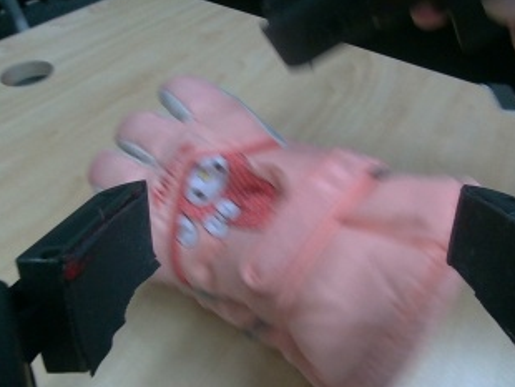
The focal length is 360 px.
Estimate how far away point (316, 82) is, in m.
0.368
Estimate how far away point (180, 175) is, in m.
0.166
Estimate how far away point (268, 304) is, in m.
0.139
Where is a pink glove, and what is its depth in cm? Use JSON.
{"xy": [299, 235], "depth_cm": 14.2}
